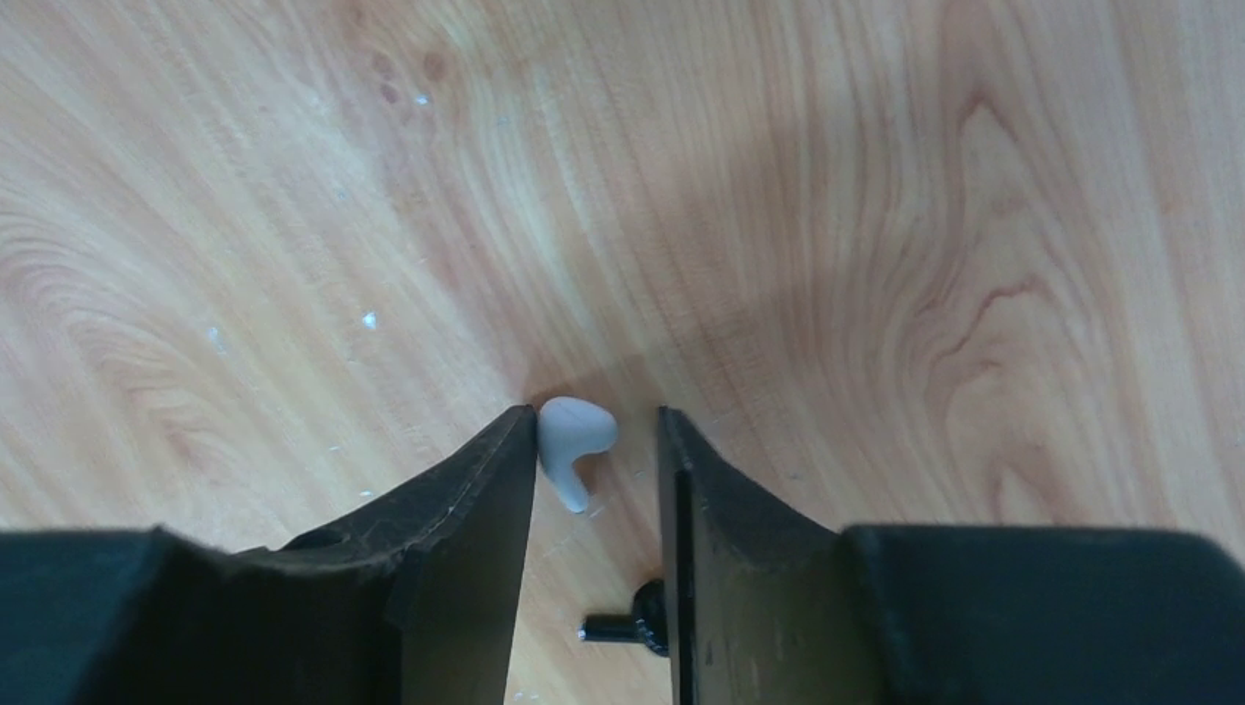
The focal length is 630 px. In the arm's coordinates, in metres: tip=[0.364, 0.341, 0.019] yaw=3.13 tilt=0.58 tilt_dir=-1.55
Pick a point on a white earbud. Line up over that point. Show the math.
White earbud: pixel (577, 426)
Going straight down, the gripper lands at: (591, 422)
Offset right in the image ~ -0.003 m
Offset up in the image ~ -0.001 m
Image right, in the arm's axes = (cos(yaw), sin(yaw)) = (cos(3.13), sin(3.13)) = (-1.000, 0.012)
Image up, in the arm's axes = (-sin(yaw), cos(yaw)) = (-0.012, -1.000)
Move = offset right * image right + offset up * image up = -0.003 * (-1.000, 0.012) + (-0.001) * (-0.012, -1.000) = (0.003, 0.001) m
Target = tip + move = (0.364, 0.341) + (0.003, 0.001) = (0.367, 0.342) m
Distance to move = sqrt(0.003**2 + 0.001**2) = 0.003 m
Lined up already (within 0.02 m)? 0.003 < 0.02, so yes
